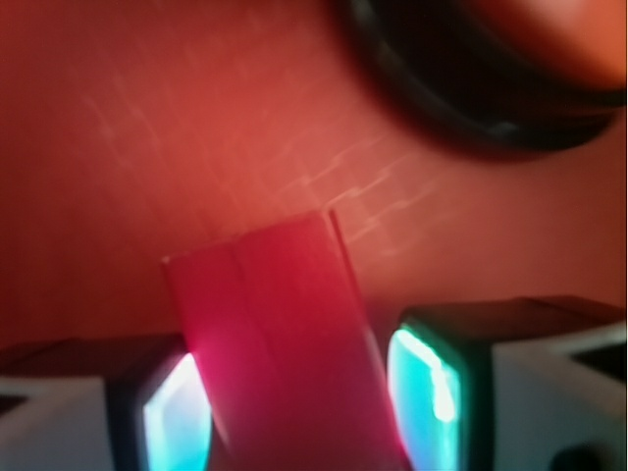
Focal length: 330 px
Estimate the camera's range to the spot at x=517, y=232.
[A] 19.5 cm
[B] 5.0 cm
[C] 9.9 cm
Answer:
[C]
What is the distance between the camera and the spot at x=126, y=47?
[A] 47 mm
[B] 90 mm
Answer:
[B]
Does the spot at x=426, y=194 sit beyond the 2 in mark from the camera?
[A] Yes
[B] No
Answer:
[A]
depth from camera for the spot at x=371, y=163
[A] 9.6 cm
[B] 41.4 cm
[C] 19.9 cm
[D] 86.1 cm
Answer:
[A]
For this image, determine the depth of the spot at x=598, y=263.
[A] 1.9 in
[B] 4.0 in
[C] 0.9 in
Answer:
[B]
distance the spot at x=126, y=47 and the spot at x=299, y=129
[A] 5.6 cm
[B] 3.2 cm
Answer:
[A]
